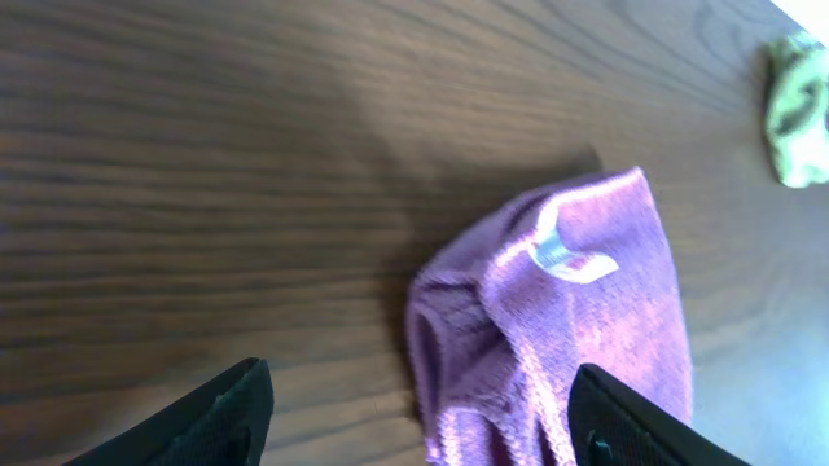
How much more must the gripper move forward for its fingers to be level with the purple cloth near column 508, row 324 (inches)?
1.1
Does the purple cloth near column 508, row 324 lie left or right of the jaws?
right
